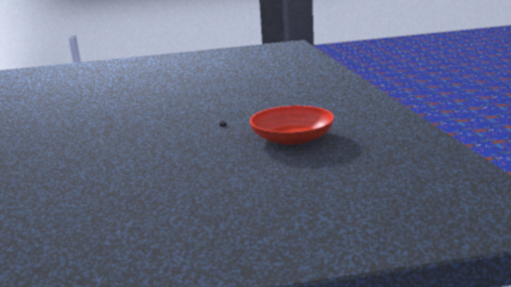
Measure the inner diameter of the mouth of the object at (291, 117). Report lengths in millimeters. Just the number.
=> 93
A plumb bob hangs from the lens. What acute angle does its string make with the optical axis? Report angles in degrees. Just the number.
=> 69
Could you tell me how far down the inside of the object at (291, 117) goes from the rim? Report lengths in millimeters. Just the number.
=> 20
